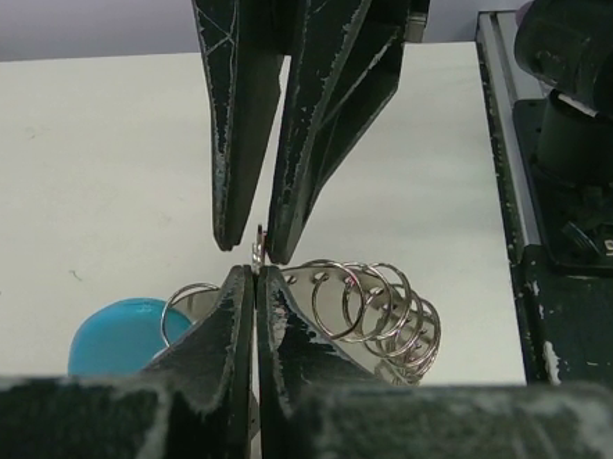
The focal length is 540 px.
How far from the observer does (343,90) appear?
150mm

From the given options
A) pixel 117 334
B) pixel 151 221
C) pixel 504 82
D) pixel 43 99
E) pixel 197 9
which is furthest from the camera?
pixel 43 99

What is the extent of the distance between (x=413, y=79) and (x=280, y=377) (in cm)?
52.4

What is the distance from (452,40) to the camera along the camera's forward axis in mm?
682

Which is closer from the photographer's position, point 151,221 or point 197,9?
point 197,9

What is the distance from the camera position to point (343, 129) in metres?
0.17

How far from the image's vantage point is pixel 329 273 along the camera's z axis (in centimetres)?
15.1

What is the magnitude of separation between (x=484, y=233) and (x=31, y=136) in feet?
1.51

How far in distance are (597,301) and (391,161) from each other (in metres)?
0.19

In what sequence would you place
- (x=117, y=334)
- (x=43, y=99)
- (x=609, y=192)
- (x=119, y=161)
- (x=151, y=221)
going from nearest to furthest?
(x=117, y=334), (x=609, y=192), (x=151, y=221), (x=119, y=161), (x=43, y=99)

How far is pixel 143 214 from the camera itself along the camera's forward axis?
0.44 m

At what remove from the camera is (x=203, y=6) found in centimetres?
13.2

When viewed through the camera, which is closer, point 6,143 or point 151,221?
point 151,221

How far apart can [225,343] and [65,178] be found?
45.4cm

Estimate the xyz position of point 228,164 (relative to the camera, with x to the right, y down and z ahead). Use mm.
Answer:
(-21, -18, 145)

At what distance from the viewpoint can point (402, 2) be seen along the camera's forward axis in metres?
0.15

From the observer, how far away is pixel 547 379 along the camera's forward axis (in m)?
0.31

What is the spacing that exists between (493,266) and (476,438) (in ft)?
1.16

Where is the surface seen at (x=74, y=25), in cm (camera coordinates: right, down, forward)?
(-32.8, -28.8, 72.7)

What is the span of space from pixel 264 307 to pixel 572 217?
0.33 metres

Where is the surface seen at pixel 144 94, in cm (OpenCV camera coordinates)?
(-18.2, -15.1, 59.1)

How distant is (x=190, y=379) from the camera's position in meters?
0.08

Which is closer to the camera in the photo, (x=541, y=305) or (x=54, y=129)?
(x=541, y=305)
